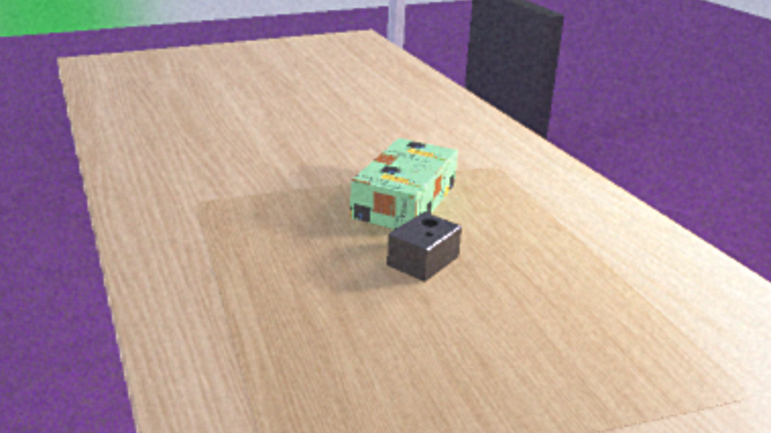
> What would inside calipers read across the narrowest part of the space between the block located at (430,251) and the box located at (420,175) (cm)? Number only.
1.6
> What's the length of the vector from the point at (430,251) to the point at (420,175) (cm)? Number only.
13.7
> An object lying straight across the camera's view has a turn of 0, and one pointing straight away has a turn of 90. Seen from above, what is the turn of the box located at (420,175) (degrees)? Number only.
67
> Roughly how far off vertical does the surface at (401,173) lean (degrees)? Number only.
90
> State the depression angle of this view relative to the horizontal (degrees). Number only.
29
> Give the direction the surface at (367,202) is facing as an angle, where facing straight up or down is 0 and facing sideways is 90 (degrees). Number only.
90
